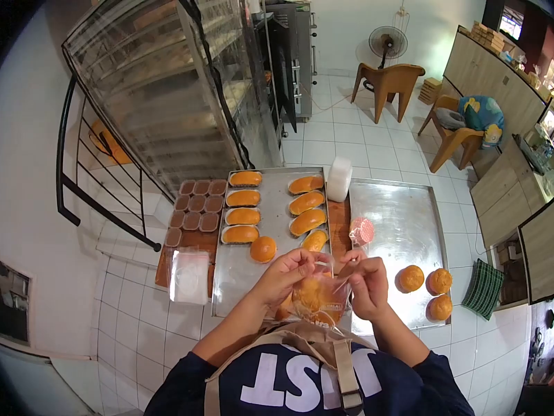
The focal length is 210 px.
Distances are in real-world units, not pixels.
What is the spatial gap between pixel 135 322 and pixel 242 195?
150.0cm

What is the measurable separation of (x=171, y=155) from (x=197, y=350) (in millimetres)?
902

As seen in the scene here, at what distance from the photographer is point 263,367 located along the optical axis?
0.718 ft

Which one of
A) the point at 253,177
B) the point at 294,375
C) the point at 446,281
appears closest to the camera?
the point at 294,375

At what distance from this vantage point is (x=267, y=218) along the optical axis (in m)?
0.799

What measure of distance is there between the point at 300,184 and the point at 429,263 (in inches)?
23.70

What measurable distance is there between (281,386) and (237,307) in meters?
0.167

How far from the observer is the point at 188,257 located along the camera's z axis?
2.496 ft

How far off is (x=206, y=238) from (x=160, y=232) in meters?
0.788

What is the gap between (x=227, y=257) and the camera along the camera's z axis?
743 millimetres

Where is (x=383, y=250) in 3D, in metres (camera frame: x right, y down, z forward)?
(0.382, 0.151, 0.693)

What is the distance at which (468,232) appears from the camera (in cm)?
128.1

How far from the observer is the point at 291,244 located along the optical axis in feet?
2.465

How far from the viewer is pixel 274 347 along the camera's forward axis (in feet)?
0.858

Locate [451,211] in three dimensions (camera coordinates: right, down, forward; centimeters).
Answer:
(154.5, 1.1, 142.7)

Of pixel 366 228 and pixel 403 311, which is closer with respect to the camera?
pixel 366 228

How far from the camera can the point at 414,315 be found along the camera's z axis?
0.819m

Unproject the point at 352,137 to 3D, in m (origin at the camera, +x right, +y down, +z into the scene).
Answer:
(0.716, -0.691, 1.894)

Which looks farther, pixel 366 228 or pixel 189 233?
pixel 189 233

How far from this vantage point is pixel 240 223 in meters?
0.788

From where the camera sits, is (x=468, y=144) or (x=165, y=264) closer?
(x=165, y=264)

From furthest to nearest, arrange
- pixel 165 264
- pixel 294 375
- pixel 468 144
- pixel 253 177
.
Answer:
pixel 468 144 > pixel 253 177 > pixel 165 264 > pixel 294 375

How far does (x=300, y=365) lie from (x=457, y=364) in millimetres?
1601
